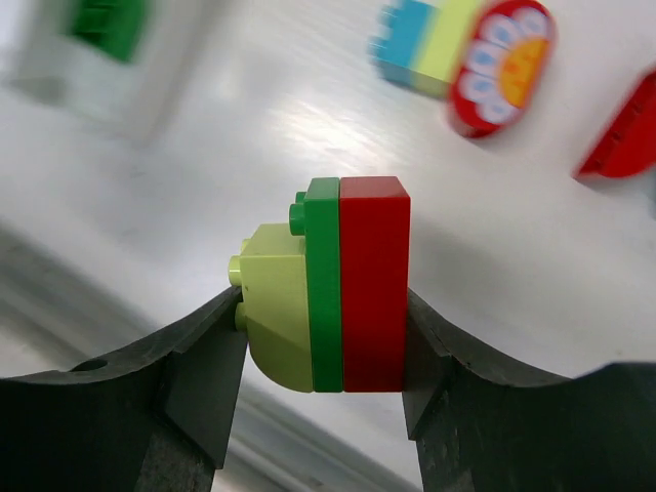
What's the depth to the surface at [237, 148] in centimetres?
24.8

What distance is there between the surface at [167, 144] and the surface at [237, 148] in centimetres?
4.7

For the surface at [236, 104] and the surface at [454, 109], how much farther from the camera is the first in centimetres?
5.0

